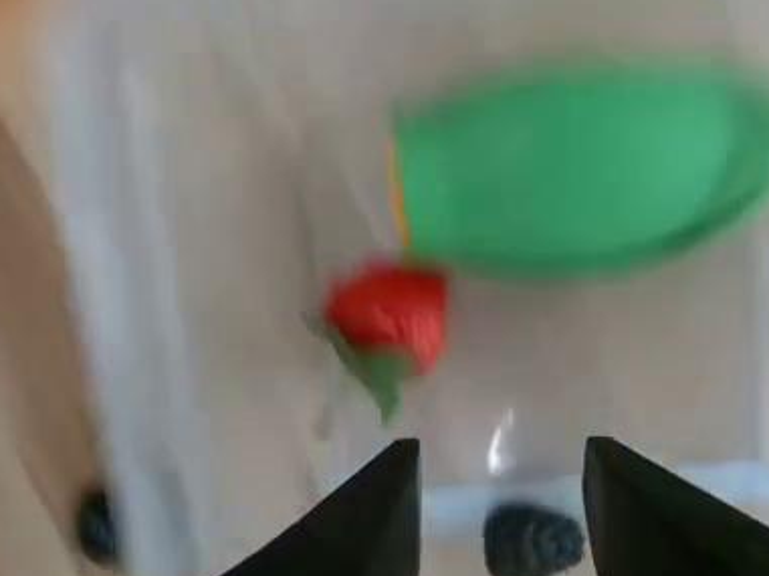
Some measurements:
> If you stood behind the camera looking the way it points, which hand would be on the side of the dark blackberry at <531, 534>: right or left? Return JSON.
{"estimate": "right"}
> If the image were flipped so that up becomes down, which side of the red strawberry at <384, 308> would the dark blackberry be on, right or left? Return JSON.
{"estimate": "right"}
